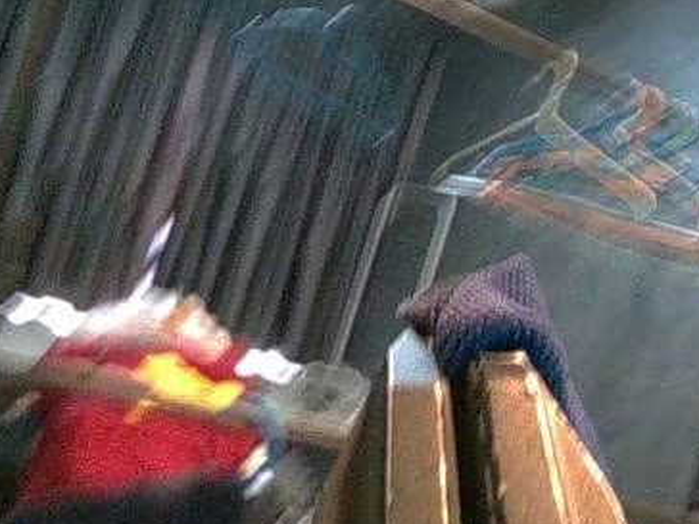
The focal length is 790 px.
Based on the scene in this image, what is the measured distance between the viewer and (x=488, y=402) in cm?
8.4

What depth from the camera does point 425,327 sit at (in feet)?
0.337

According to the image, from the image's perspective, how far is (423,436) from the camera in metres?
0.080

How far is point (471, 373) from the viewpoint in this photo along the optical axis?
0.090 m

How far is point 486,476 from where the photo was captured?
78 mm

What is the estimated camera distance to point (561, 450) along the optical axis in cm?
7.9

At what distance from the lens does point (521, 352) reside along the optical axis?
9.3 cm

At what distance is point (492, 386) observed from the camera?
8.5cm

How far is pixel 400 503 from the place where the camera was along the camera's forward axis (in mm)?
74
